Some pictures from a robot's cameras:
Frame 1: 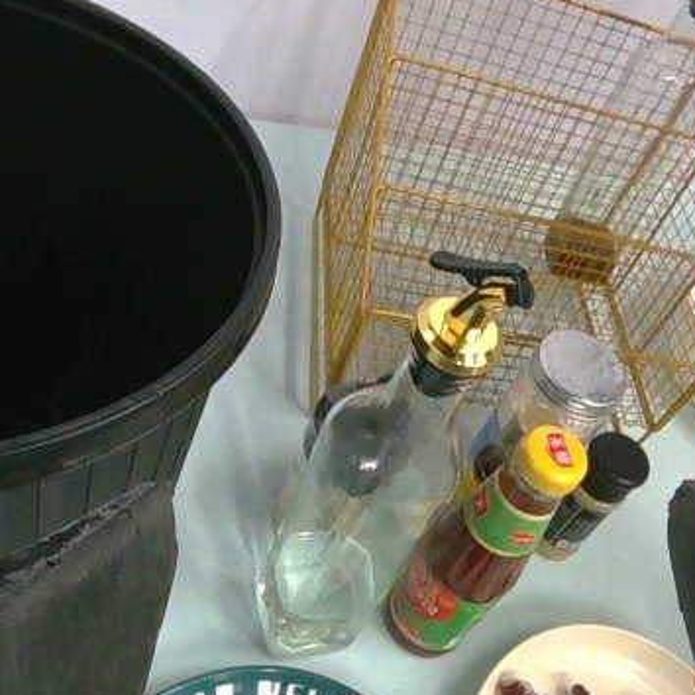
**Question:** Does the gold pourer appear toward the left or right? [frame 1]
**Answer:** right

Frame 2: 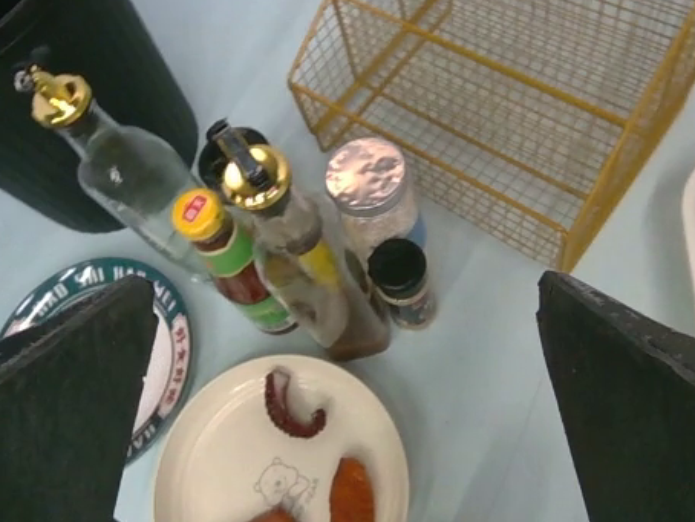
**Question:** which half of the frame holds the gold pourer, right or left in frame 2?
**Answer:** left

